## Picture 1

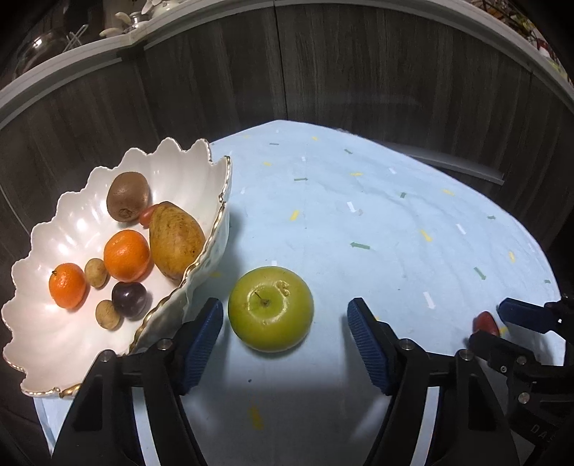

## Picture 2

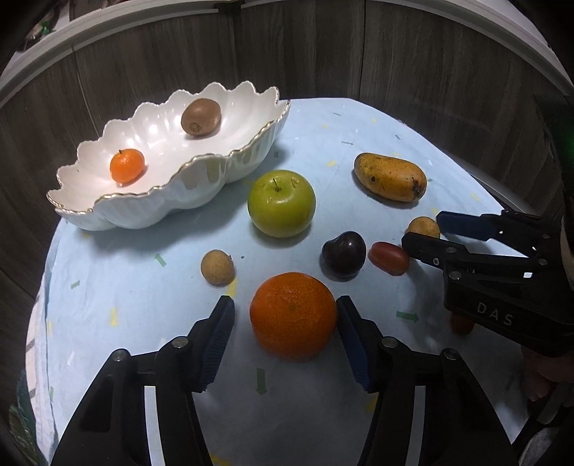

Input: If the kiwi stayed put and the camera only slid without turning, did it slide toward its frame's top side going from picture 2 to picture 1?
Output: yes
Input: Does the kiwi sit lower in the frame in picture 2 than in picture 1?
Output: no
